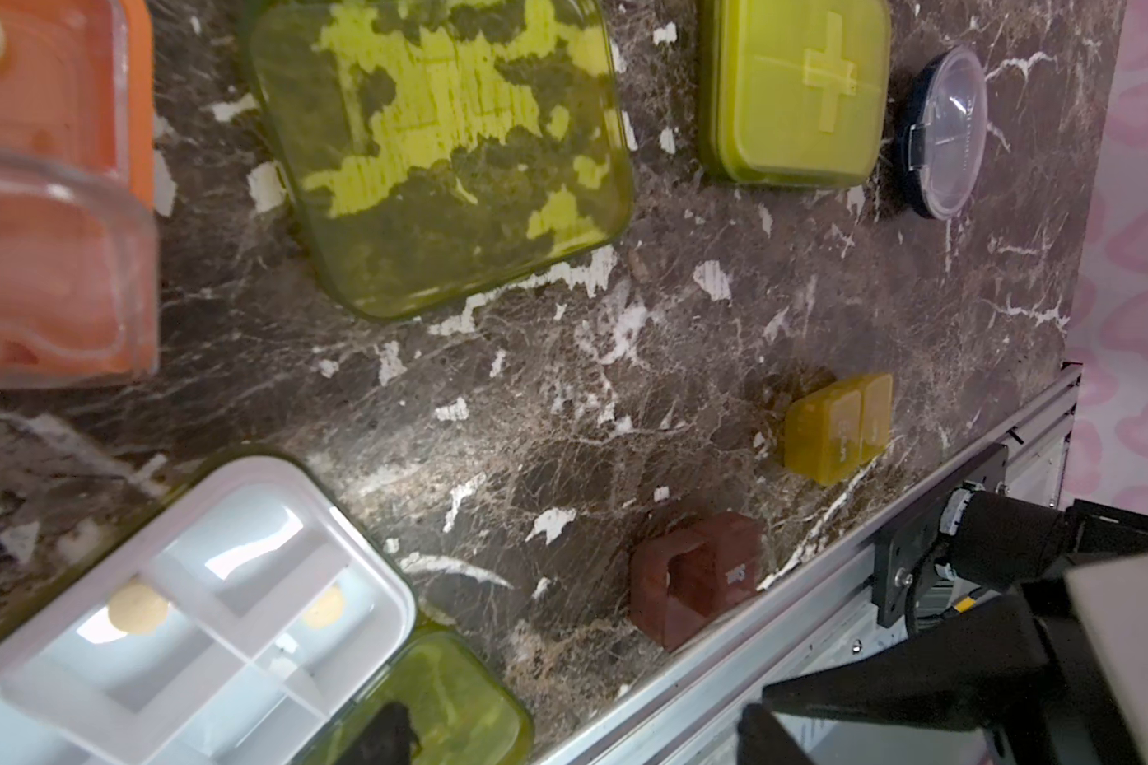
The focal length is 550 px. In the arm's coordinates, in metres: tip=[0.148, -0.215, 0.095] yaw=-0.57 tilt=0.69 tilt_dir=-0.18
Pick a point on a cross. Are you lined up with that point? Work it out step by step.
Cross: at (829, 72)
Where the gripper would land if it went straight down: (393, 547)
Error right in the image ~ 0.167 m
Error up in the image ~ 0.142 m
Image right, in the arm's axes = (cos(yaw), sin(yaw)) = (cos(-0.57), sin(-0.57)) = (0.842, -0.540)
Image up, in the arm's axes = (-sin(yaw), cos(yaw)) = (0.540, 0.842)
Move = error right * image right + error up * image up = 0.167 * (0.842, -0.540) + 0.142 * (0.540, 0.842) = (0.217, 0.029) m
New position = tip + move = (0.148, -0.215) + (0.217, 0.029) = (0.365, -0.186) m
Length of the move = sqrt(0.217**2 + 0.029**2) = 0.219 m
Lined up (within 0.02 m)? 0.219 >= 0.02, so no
